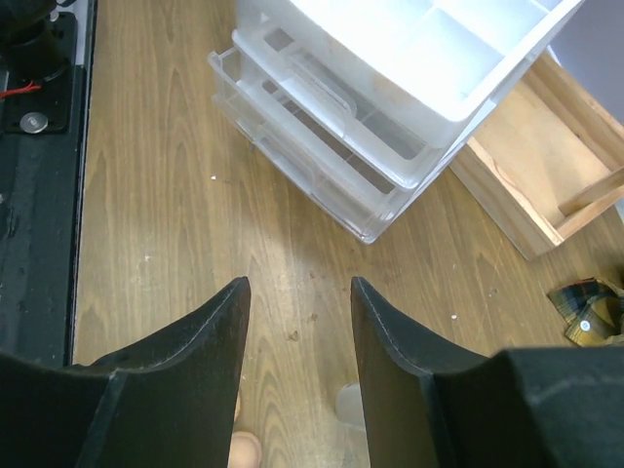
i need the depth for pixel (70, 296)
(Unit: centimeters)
approximately 39.1 centimeters
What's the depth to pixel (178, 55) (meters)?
approximately 0.531 meters
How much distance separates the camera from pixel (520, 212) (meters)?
approximately 0.458 meters
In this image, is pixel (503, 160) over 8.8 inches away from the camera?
yes
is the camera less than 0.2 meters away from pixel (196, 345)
yes
